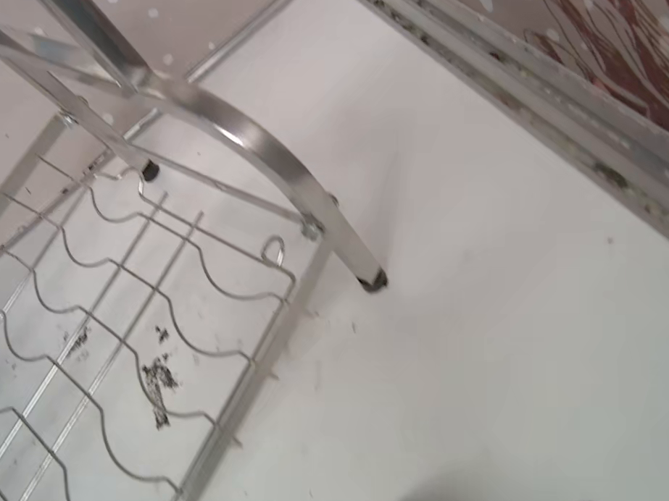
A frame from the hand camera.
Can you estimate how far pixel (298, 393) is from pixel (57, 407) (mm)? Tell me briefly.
Straight-line distance, pixel (57, 407) to pixel (298, 393): 192 mm.

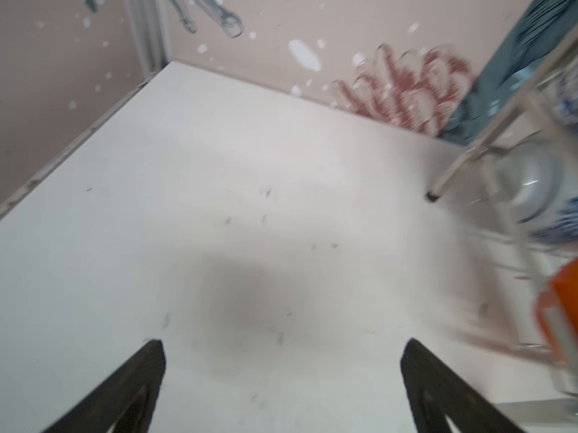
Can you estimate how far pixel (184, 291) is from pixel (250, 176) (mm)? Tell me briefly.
Straight-line distance, pixel (250, 176) to pixel (184, 291): 151 mm.

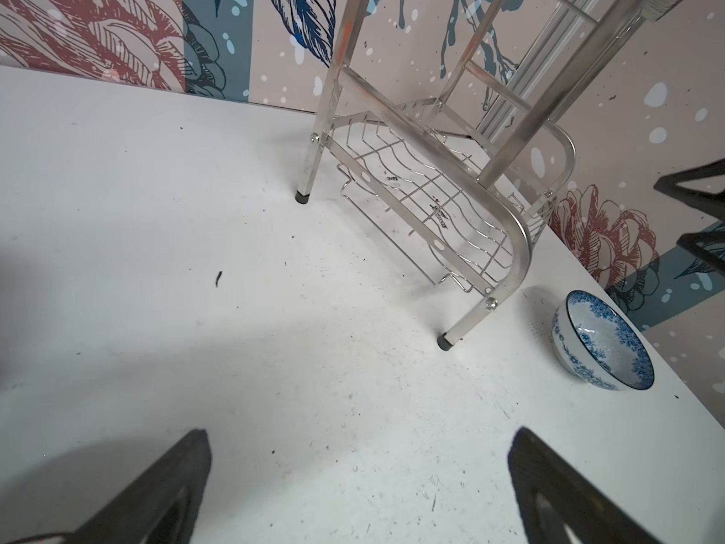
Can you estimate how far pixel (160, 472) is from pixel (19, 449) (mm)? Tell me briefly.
Straight-line distance, pixel (19, 449) to pixel (160, 472): 176 mm.

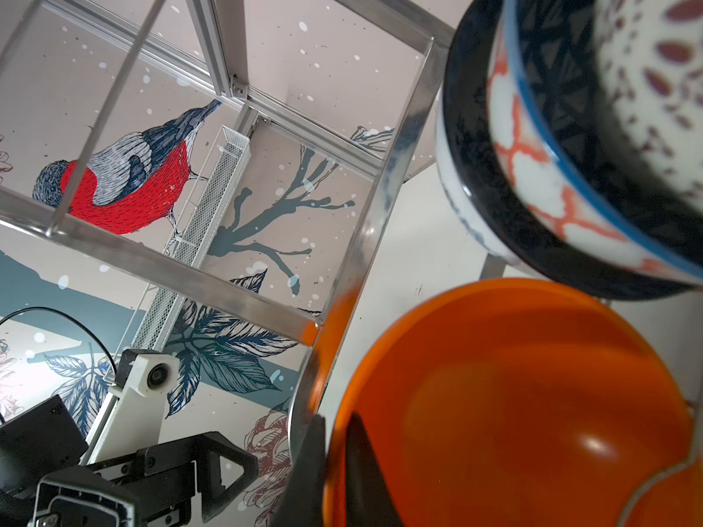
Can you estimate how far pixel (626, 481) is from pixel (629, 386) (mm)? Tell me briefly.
Straight-line distance, pixel (629, 386) to pixel (626, 481): 32 mm.

